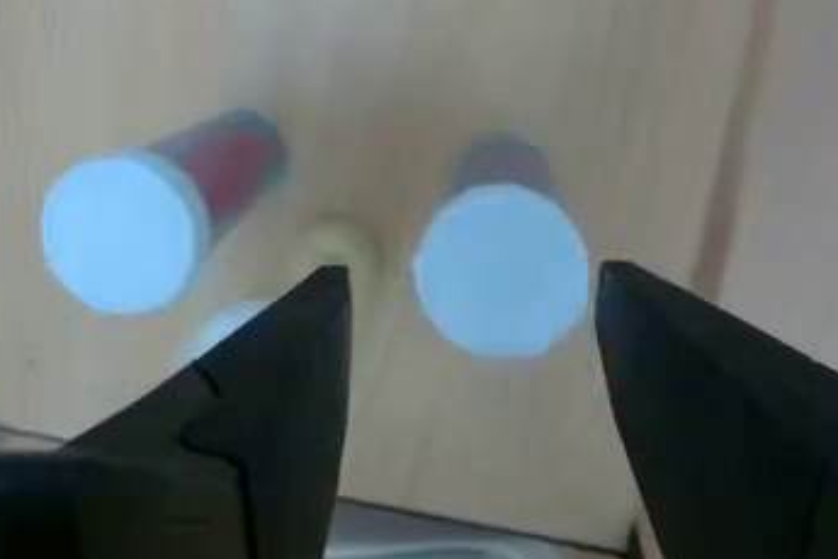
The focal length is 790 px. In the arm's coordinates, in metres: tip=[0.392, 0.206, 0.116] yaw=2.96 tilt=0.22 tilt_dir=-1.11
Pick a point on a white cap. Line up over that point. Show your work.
White cap: at (504, 278)
Where the gripper would land: (477, 276)
Gap right in the picture ≈ 0.004 m
Gap up in the picture ≈ 0.000 m
Picture right, in the arm's axes = (cos(yaw), sin(yaw)) = (cos(2.96), sin(2.96)) = (-0.984, 0.181)
Picture up, in the arm's axes = (-sin(yaw), cos(yaw)) = (-0.181, -0.984)
Move = gap right * picture right + gap up * picture up = 0.004 * (-0.984, 0.181) + 0.000 * (-0.181, -0.984) = (-0.004, 0.001) m
Goal = tip + move = (0.392, 0.206) + (-0.004, 0.001) = (0.388, 0.207) m
Distance to move = sqrt((-0.004)^2 + 0.001^2) = 0.004 m
Lined up to begin with (within 0.02 m)? 0.004 < 0.02, so yes
